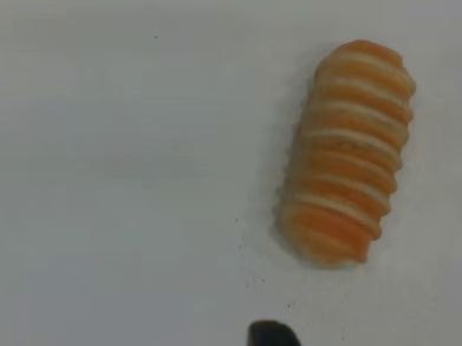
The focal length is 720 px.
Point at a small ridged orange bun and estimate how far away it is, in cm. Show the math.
Location: (352, 134)
Endpoints: (321, 265), (375, 43)
Apparent size = √((375 - 321)² + (265 - 43)²) = 228 px
Real size ≈ 14.6 cm
Depth = focal length × real size / apparent size = 720 × 14.6 / 228 = 46.1 cm
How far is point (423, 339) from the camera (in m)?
0.425
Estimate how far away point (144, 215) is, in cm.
45.0
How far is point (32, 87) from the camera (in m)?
0.480
